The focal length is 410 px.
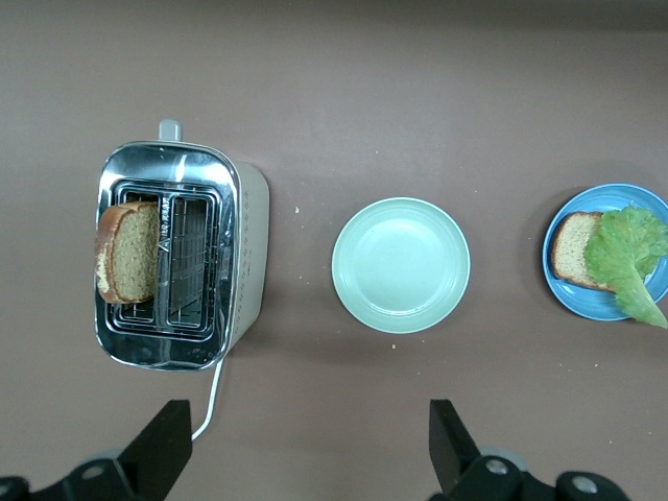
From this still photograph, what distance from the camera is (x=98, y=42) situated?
0.579 metres

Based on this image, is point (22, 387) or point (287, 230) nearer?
point (287, 230)

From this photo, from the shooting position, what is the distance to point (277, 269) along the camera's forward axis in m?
0.612

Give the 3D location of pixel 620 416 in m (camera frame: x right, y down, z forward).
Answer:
(0.442, 0.253, 0.626)

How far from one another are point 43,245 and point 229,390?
1.192 ft

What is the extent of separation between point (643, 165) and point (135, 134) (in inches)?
29.38

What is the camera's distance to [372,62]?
57.4 cm

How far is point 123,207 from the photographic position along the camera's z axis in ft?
1.309

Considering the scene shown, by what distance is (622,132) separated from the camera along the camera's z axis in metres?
0.578

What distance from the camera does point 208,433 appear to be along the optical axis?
64.7 cm

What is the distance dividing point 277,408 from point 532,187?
51.6 centimetres

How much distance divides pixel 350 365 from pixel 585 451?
397 mm

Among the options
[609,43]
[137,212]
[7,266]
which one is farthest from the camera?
[7,266]

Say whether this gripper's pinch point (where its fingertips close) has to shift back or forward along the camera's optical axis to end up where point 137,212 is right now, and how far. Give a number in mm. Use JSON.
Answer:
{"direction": "forward", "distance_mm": 246}

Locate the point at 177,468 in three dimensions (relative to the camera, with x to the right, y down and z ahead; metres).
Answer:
(-0.054, 0.073, 0.137)

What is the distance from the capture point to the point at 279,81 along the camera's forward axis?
1.904 feet

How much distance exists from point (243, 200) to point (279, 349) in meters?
0.279

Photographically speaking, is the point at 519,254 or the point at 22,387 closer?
the point at 519,254

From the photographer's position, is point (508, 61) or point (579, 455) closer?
point (508, 61)

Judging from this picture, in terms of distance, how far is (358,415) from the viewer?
25.05 inches

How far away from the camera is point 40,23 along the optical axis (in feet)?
1.898

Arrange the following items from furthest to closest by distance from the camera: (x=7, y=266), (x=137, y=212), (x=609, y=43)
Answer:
(x=7, y=266), (x=609, y=43), (x=137, y=212)

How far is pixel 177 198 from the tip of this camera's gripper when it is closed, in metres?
0.327

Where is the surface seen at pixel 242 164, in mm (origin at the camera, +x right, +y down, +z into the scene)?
(-115, -110, 490)

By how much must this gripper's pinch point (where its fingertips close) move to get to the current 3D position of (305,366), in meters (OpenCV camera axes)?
(-0.040, 0.112, 0.465)

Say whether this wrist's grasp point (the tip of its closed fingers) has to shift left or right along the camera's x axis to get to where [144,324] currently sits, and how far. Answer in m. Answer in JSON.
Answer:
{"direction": "left", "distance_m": 0.199}

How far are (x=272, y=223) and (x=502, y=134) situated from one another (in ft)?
1.180
